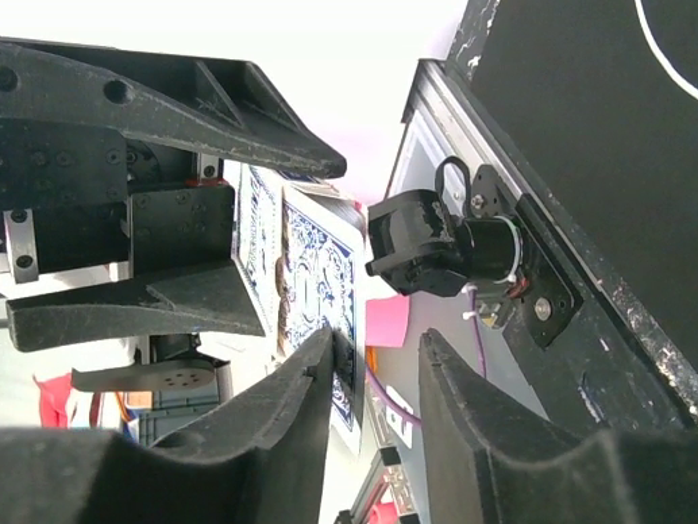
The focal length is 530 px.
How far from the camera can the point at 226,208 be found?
10.11 inches

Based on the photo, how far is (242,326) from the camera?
219 mm

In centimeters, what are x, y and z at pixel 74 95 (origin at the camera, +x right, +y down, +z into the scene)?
(-9.1, -5.6, 18.2)

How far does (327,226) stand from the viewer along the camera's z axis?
149 millimetres

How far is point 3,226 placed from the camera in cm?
21.4

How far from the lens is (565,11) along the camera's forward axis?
433 mm

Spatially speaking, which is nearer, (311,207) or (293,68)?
(311,207)

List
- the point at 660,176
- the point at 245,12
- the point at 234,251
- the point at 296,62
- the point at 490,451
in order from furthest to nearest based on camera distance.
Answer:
the point at 296,62 > the point at 245,12 > the point at 660,176 > the point at 234,251 > the point at 490,451

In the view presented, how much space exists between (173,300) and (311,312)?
8.7 centimetres

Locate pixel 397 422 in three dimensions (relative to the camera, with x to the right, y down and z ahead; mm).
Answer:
(77, 253, 829)

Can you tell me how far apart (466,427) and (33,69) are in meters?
0.176

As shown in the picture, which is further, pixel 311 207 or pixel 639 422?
pixel 639 422

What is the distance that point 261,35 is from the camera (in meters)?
0.625

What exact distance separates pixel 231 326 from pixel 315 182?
0.243ft

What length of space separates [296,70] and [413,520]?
0.649m

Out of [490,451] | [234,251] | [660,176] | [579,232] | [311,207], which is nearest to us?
[490,451]

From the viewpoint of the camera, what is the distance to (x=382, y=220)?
1.506 ft

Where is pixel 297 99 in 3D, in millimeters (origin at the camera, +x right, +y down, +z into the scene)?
(-66, -211, 694)

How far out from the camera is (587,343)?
42.2cm

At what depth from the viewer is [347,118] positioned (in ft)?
2.397

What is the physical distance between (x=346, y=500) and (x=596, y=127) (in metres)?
0.933

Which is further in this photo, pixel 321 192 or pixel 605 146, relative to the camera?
pixel 605 146

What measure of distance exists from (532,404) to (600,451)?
500mm
